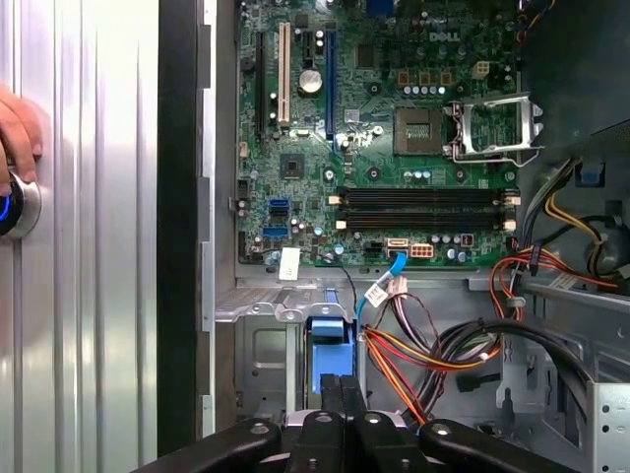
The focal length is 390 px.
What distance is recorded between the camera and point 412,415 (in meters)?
0.283

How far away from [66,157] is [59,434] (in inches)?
10.39

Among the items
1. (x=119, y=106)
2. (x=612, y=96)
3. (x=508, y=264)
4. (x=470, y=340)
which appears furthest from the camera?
(x=119, y=106)

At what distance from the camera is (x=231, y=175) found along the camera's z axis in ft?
1.092

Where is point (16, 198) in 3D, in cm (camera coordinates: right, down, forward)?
(-26.8, -3.9, 34.4)

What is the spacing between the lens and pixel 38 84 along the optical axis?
0.365 meters

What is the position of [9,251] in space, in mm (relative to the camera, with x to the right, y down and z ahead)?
(-291, 9, 366)

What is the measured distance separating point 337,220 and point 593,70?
203 millimetres

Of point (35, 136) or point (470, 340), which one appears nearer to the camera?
point (470, 340)

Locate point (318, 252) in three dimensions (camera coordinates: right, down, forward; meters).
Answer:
(0.003, 0.010, 0.344)

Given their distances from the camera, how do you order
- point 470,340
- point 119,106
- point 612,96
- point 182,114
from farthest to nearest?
point 119,106, point 470,340, point 612,96, point 182,114

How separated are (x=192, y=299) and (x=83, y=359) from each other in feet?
0.834

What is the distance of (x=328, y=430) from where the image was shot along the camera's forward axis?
105 millimetres

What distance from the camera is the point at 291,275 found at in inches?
11.04

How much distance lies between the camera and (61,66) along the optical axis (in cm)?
36.5

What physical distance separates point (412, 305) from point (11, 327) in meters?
0.379

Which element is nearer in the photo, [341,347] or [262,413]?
[341,347]

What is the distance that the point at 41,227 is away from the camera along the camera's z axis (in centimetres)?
36.7

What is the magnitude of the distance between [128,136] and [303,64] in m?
0.177

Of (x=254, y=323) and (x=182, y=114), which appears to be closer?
(x=182, y=114)

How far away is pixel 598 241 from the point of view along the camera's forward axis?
0.292 m

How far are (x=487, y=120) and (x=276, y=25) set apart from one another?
20.5 cm

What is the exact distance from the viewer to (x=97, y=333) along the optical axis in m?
0.367
